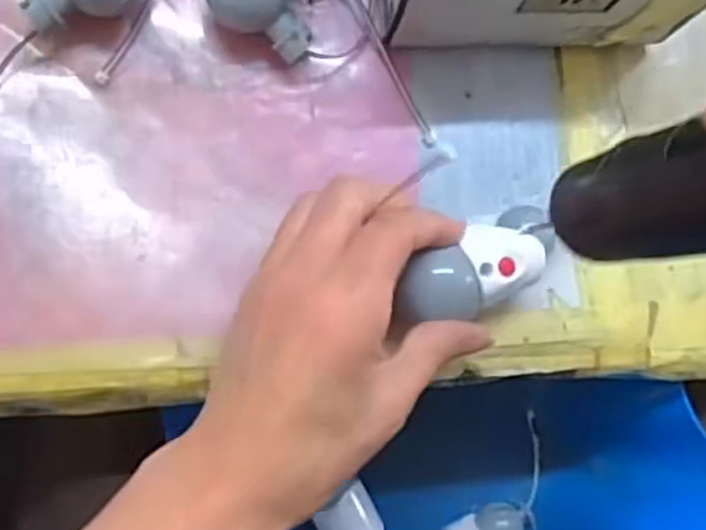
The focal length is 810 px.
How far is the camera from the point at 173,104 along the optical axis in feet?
1.113

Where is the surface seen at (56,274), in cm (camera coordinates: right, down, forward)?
(-11.9, 0.4, 32.4)

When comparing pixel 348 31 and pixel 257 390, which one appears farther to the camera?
pixel 348 31

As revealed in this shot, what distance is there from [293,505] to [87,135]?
0.168 meters

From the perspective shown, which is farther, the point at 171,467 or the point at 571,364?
the point at 571,364

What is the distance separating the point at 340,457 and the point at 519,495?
205mm

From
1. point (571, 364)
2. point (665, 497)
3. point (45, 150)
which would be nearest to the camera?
point (45, 150)

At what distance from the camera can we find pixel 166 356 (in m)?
0.333

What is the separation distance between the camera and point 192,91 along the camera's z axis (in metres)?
0.342

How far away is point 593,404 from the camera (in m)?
0.442

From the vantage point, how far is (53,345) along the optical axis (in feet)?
1.069

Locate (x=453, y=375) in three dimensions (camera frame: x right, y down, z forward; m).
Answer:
(0.042, 0.046, 0.352)

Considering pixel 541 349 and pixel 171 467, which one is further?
pixel 541 349

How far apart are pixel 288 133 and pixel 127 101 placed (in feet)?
0.228

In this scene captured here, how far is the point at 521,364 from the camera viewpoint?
354 mm

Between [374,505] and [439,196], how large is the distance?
18.4cm

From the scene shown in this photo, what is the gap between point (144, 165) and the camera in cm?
33.3

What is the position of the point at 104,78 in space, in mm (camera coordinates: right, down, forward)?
(-104, -78, 330)

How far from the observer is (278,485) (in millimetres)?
275

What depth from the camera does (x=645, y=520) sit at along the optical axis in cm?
42.1

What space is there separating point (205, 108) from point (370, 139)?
0.073m

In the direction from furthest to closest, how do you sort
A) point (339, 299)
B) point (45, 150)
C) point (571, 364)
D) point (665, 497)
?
point (665, 497)
point (571, 364)
point (45, 150)
point (339, 299)

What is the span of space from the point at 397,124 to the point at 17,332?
0.179m
